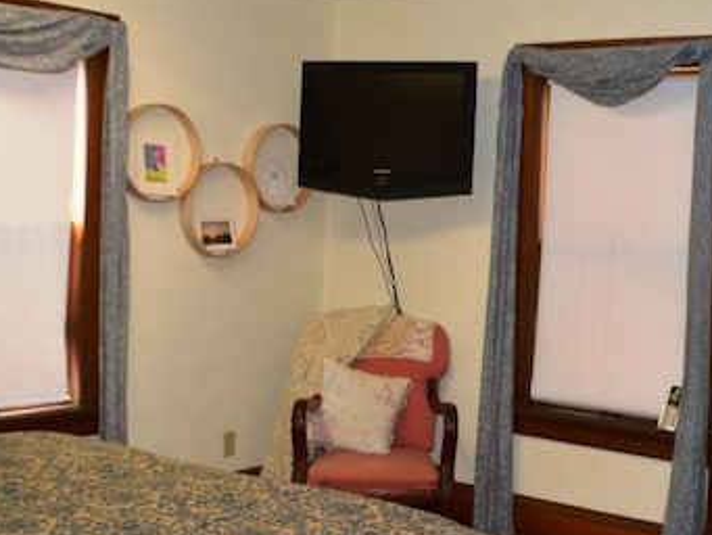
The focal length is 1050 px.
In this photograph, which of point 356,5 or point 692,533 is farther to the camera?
point 356,5

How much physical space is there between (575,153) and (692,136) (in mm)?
545

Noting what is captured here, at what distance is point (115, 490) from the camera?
2.74 metres

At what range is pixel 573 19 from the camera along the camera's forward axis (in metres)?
4.56

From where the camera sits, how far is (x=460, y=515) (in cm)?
493

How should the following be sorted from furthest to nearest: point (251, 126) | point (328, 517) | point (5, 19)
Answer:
point (251, 126), point (5, 19), point (328, 517)

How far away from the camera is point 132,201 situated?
4598 millimetres

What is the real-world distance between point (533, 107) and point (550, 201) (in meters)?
0.43

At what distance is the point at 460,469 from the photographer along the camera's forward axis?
197 inches

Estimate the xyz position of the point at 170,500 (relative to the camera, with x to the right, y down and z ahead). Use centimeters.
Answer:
(-46, 58, 267)

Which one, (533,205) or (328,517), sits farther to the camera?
(533,205)

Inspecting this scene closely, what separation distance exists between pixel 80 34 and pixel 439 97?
1495 mm

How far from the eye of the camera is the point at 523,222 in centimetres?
473

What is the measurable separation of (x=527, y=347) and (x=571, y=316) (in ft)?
0.84

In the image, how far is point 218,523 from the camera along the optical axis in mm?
2499

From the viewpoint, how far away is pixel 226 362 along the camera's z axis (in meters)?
5.05

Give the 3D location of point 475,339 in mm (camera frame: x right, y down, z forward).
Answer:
(562, 340, 4942)

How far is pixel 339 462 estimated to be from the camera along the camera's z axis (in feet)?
14.4

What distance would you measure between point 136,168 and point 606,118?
79.7 inches

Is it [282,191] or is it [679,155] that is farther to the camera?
[282,191]

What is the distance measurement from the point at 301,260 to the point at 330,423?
110cm

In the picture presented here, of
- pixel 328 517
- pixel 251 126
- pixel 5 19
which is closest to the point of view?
pixel 328 517

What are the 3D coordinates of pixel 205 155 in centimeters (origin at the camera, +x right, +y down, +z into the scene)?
(-67, -50, 487)
